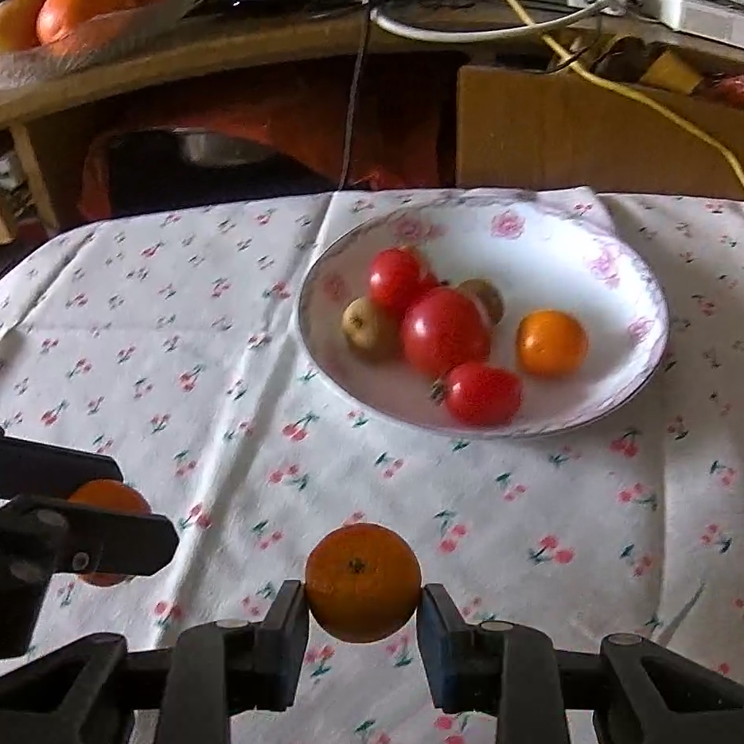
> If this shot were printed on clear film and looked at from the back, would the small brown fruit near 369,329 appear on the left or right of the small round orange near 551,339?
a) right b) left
a
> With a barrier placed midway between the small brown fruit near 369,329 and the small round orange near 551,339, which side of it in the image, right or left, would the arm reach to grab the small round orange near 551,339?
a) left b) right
b
